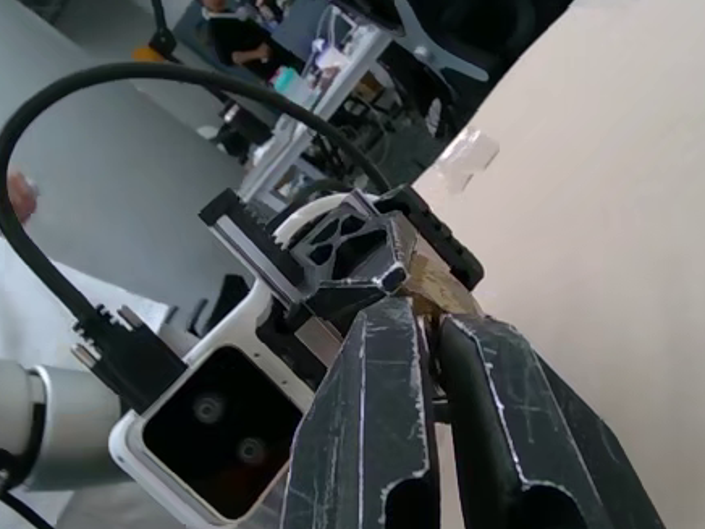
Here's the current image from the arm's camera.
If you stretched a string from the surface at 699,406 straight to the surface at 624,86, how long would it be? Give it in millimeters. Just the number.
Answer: 270
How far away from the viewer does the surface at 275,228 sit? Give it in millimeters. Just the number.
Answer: 209
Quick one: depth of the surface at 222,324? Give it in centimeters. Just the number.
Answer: 20
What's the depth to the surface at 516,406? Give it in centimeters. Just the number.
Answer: 7
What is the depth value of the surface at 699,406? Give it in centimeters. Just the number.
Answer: 23
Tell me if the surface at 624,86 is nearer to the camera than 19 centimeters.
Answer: no
